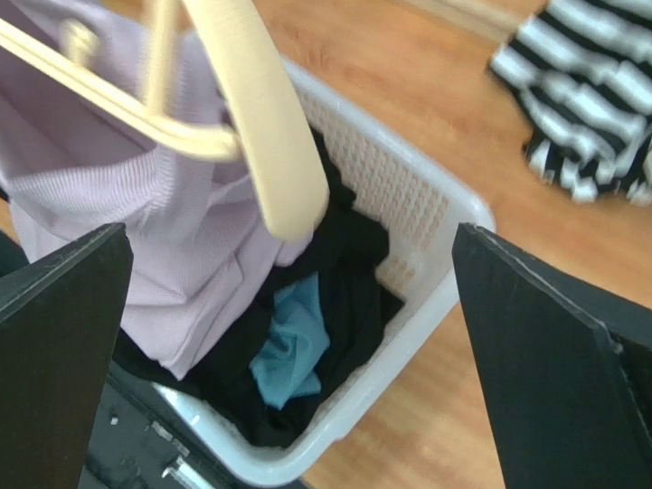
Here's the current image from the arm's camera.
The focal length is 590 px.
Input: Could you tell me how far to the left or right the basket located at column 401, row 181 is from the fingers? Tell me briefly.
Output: It comes to 9.2 centimetres right.
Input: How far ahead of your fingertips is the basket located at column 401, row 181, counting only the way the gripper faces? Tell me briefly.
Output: The basket located at column 401, row 181: 22.4 centimetres.
